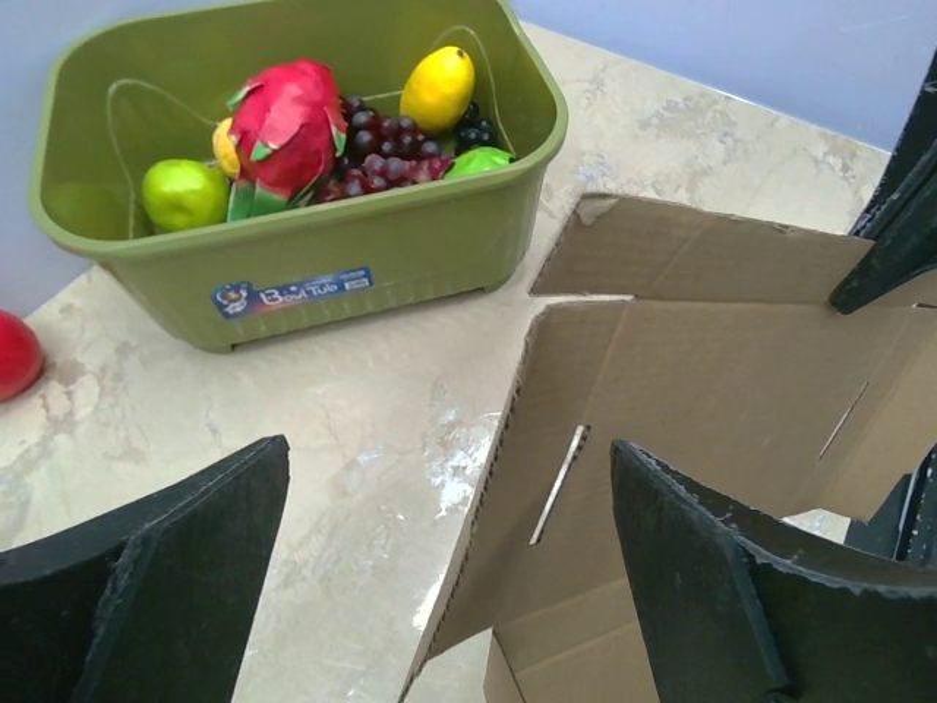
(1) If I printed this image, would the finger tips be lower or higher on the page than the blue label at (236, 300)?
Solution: lower
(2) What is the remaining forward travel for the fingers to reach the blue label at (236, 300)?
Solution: about 24.0 centimetres
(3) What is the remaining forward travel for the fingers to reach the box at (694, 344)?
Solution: about 3.7 centimetres
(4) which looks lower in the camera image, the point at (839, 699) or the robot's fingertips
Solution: the point at (839, 699)
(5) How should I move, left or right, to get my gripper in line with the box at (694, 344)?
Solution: right
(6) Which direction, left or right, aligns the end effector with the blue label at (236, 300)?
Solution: left
